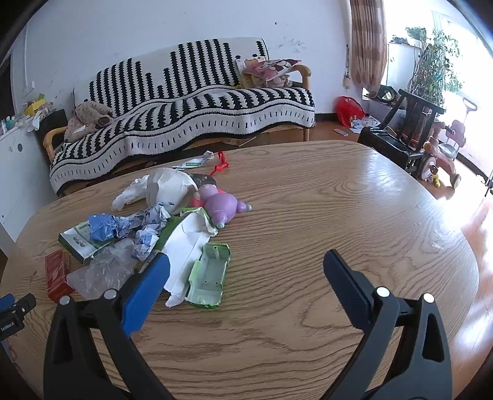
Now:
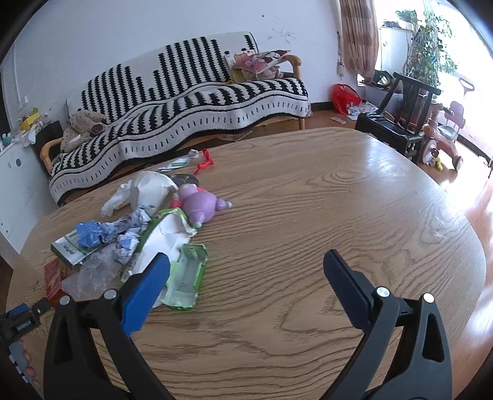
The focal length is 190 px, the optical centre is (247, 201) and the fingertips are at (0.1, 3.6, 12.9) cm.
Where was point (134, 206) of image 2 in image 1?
[150, 201]
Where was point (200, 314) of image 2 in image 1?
[223, 313]
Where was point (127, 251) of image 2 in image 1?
[147, 247]
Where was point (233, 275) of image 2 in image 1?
[255, 275]
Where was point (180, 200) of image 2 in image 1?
[201, 200]
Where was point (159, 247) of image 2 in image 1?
[181, 245]
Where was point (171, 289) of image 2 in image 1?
[194, 287]
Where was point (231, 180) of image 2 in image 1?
[247, 184]
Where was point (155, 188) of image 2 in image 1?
[176, 186]
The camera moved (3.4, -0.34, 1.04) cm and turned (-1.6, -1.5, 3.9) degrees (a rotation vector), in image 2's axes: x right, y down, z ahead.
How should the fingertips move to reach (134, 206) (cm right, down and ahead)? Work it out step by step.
Same point in image 1: (150, 201)
Lens distortion: too large to triangulate
Depth by eye ≈ 25.2 cm
Right of the camera ≈ -17.4 cm
Down from the camera ≈ 0.6 cm
From the fingertips = (right, down, depth) - fingertips = (-17.4, 0.6, 25.2) - (0.1, 3.6, 12.9) = (-17.5, -3.0, 12.3) cm
Is that point where the fingertips would close? no
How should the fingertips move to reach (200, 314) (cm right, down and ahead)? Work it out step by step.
Same point in image 1: (223, 313)
Lens distortion: too large to triangulate
Depth by eye ≈ 16.2 cm
Right of the camera ≈ -4.7 cm
Down from the camera ≈ 11.4 cm
From the fingertips = (right, down, depth) - fingertips = (-4.7, 11.4, 16.2) - (0.1, 3.6, 12.9) = (-4.8, 7.8, 3.3) cm
Is that point where the fingertips would close? no
